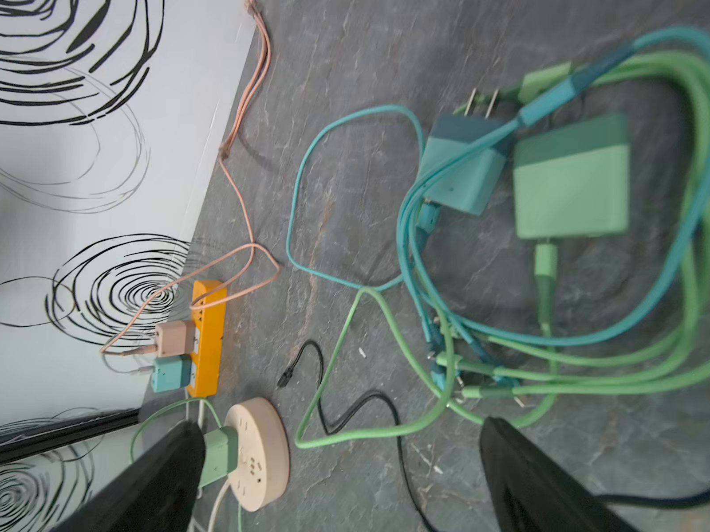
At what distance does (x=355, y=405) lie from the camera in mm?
250

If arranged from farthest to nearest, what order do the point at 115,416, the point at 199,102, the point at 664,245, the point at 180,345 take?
1. the point at 115,416
2. the point at 199,102
3. the point at 180,345
4. the point at 664,245

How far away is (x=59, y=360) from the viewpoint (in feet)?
2.000

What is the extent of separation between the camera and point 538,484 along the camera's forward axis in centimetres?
7.1

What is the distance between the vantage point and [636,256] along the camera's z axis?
5.47 inches

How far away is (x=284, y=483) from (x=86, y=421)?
793 mm

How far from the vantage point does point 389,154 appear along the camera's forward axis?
0.231 metres

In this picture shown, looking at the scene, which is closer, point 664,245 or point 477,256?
point 664,245

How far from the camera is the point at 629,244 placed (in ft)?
0.462

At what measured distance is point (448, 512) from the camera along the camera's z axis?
0.194m

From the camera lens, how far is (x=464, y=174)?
0.543 feet

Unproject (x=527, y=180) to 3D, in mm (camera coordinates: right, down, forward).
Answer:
(81, -38, 143)

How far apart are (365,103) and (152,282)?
582 millimetres

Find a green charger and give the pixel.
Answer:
(570,184)

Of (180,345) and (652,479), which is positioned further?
(180,345)

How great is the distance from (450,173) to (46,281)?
2.229 feet

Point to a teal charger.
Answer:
(464, 170)

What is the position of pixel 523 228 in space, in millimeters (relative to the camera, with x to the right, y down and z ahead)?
(80, -17, 146)

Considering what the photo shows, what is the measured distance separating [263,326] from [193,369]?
0.160 m
